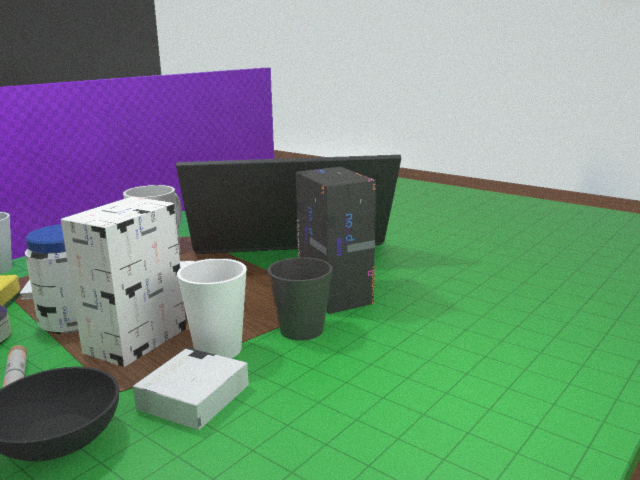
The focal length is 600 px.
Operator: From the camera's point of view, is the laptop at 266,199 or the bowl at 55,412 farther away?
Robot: laptop
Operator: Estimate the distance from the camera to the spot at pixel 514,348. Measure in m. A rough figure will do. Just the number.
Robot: 0.70
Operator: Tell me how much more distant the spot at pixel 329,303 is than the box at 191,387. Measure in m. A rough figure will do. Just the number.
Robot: 0.20
